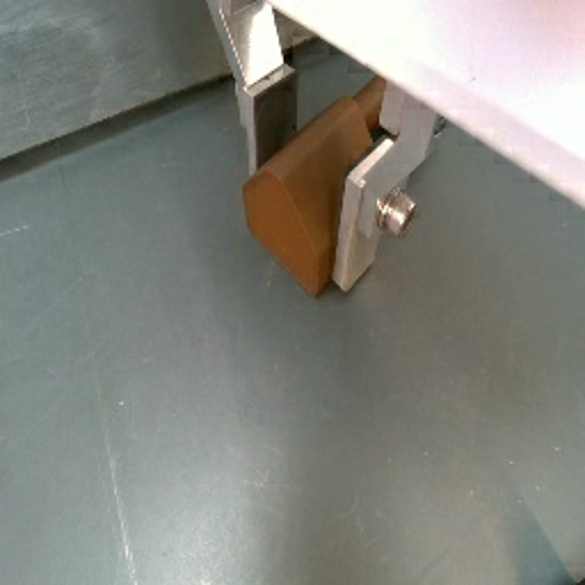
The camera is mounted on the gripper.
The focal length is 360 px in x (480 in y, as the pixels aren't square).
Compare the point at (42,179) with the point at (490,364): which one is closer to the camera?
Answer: I'd say the point at (490,364).
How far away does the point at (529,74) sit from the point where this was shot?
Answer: The point at (529,74) sits about 60 millimeters away.
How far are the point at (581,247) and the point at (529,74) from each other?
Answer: 121 millimeters or so.
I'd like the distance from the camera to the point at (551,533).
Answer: About 105 millimeters from the camera.
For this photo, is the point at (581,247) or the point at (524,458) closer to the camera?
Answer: The point at (524,458), I think.
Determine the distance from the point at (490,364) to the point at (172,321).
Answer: I get 118 millimeters.
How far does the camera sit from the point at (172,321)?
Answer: About 137 millimeters.
